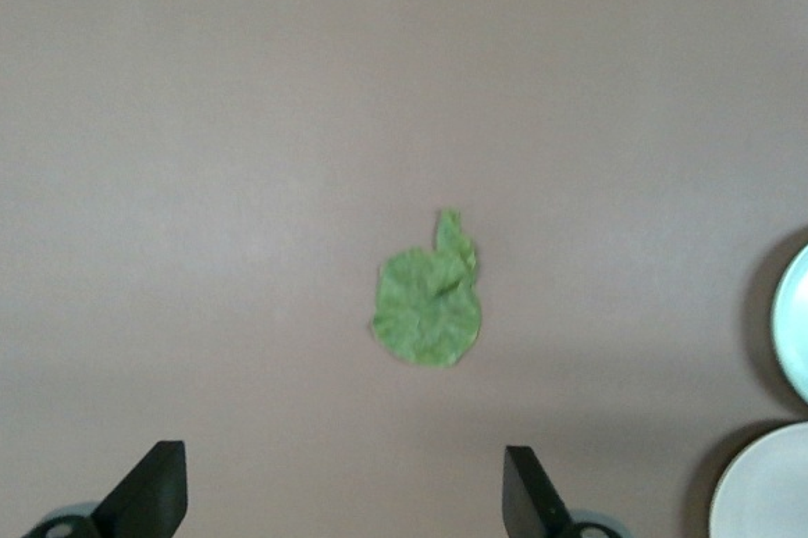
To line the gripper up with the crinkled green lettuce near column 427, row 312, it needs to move 6 cm to the right.
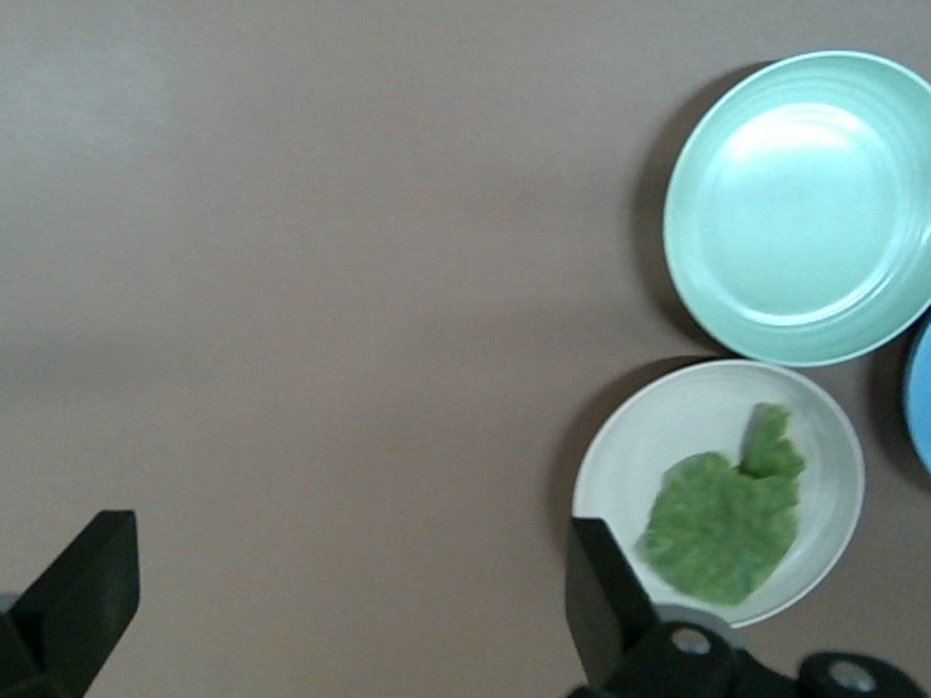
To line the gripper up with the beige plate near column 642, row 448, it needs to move 18 cm to the right.
